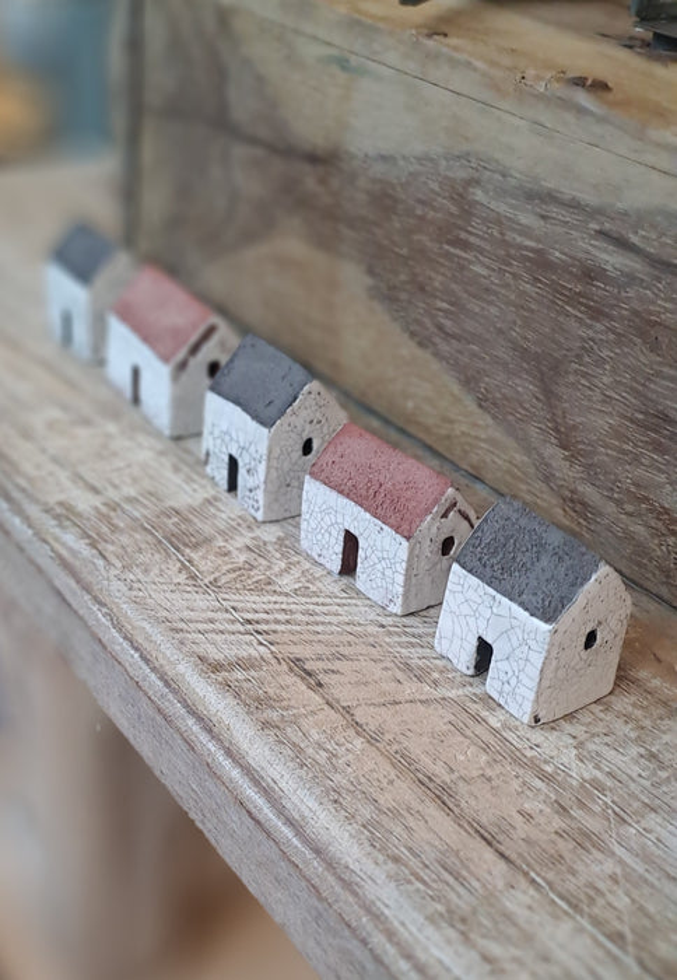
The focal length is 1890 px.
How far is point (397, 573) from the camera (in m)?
0.388
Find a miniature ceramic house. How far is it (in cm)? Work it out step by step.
Pixel: (533, 616)
Endpoints: (486, 515), (575, 709)
Size in pixels = √((575 − 486)² + (709 − 515)²) = 213 px
Real size ≈ 4.1 cm
Depth = focal length × real size / size in pixels = 1890 × 4.1 / 213 = 36.4 cm
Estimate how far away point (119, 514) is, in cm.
41.9
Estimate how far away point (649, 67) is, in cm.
38.8
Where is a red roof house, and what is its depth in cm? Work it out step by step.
Pixel: (383, 520)
Endpoints: (322, 452), (444, 590)
Size in pixels = √((444 − 322)² + (590 − 452)²) = 184 px
Real size ≈ 3.8 cm
Depth = focal length × real size / size in pixels = 1890 × 3.8 / 184 = 39.0 cm
